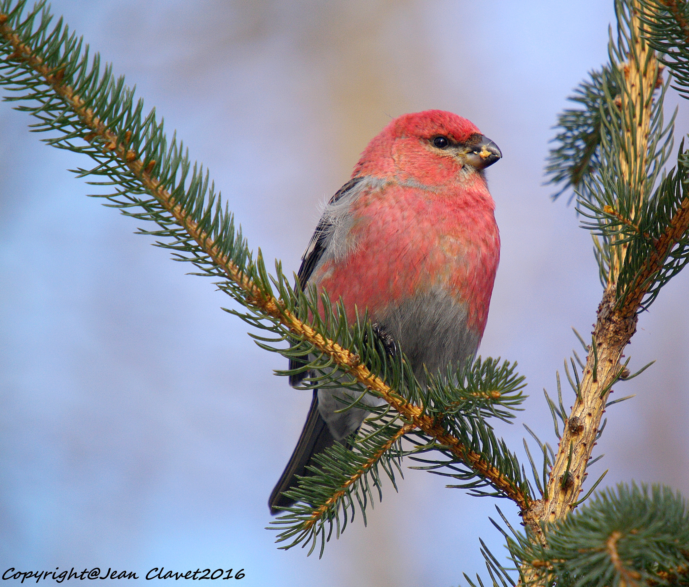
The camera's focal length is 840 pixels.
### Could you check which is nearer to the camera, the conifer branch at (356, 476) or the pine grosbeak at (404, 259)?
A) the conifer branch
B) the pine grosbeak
A

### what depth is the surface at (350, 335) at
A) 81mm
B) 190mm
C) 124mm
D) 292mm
D

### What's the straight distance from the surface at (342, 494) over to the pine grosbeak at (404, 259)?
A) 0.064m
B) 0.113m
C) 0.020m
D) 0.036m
B

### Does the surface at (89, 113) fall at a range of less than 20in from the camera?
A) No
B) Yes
B

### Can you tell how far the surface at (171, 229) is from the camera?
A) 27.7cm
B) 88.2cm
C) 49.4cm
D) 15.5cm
A

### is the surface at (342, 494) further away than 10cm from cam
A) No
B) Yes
B

